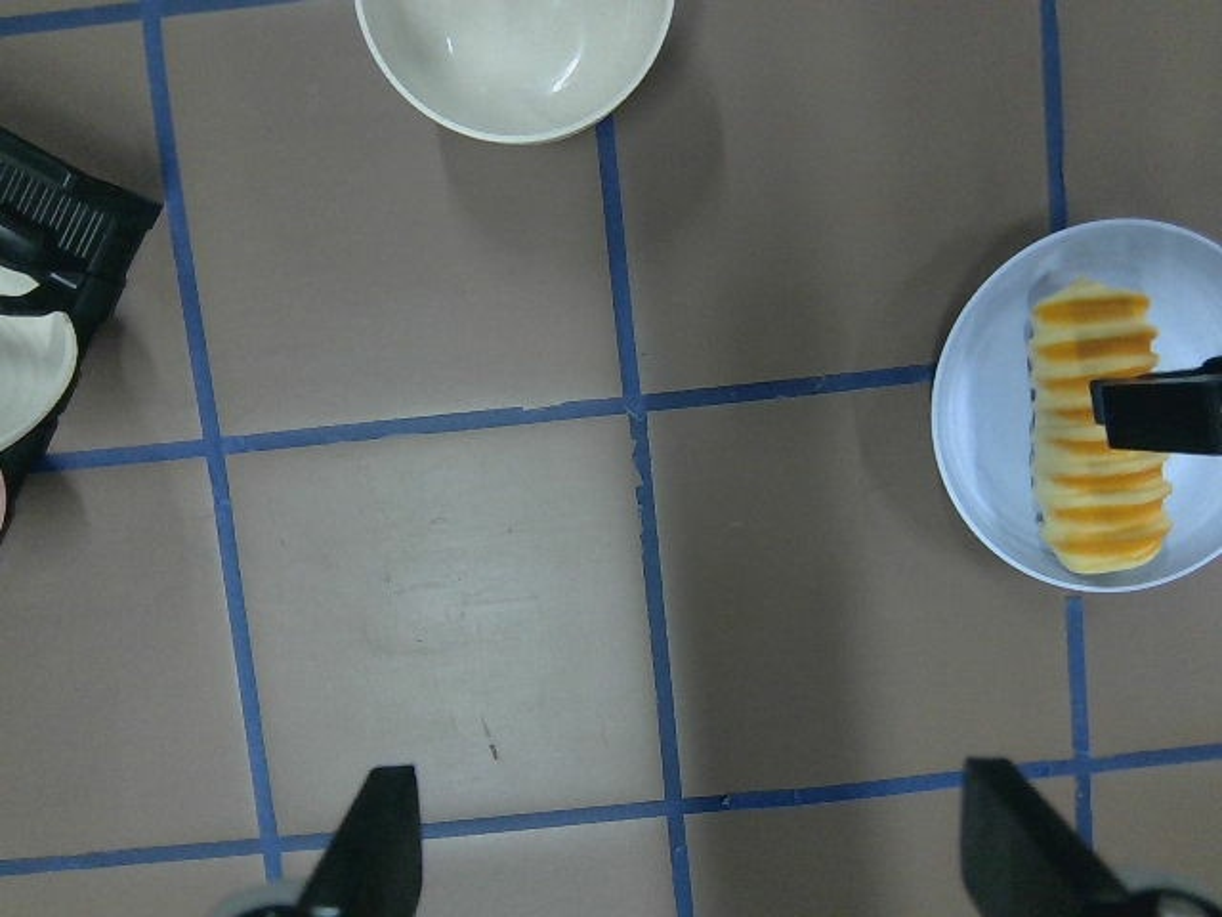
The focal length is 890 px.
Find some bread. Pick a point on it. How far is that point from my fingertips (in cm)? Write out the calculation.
Where the fingertips would meet: pixel (684, 779), depth ≈ 16.0 cm
Bread: pixel (1104, 524), depth ≈ 46.3 cm
Forward = object depth − fingertip depth = 46.3 − 16.0 = 30.3 cm
Right of the fingertips ≈ 24.3 cm
Down from the fingertips ≈ -2.5 cm
Distance = √(forward² + right² + down²) = √(30.3² + 24.3² + (-2.5)²) = 38.9 cm
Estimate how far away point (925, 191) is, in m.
0.487
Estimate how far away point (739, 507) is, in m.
0.505
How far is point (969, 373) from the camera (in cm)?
49.1
